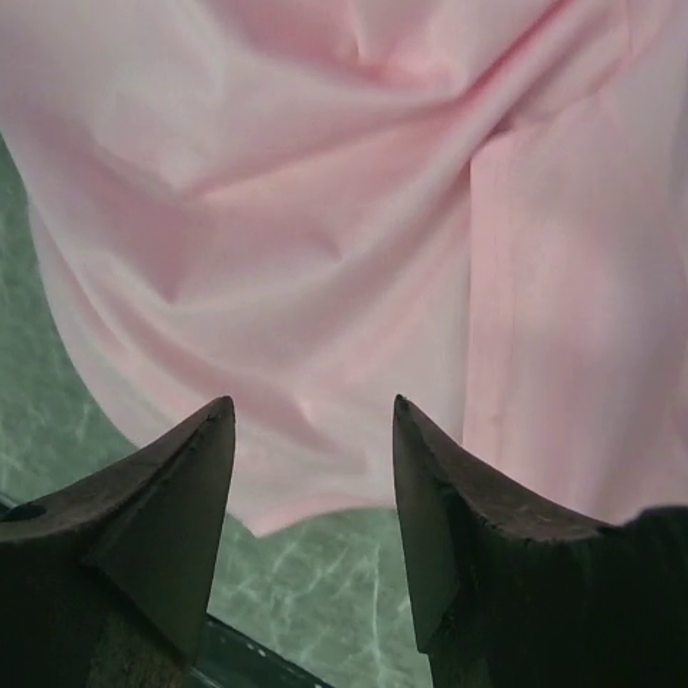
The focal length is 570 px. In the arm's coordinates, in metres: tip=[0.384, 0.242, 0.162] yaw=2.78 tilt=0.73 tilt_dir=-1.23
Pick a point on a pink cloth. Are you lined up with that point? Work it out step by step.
Pink cloth: at (311, 208)
Where the gripper would land, going straight down: (476, 290)
Offset right in the picture: about -0.089 m
Offset up in the picture: about 0.034 m
Picture right, in the arm's axes = (cos(yaw), sin(yaw)) = (cos(2.78), sin(2.78)) = (-0.935, 0.354)
Picture up, in the arm's axes = (-sin(yaw), cos(yaw)) = (-0.354, -0.935)
Move = offset right * picture right + offset up * picture up = -0.089 * (-0.935, 0.354) + 0.034 * (-0.354, -0.935) = (0.071, -0.063) m
Goal = tip + move = (0.384, 0.242) + (0.071, -0.063) = (0.455, 0.179) m
Distance to move = sqrt(0.071^2 + (-0.063)^2) = 0.095 m
Lined up (within 0.02 m)? 0.095 >= 0.02, so no
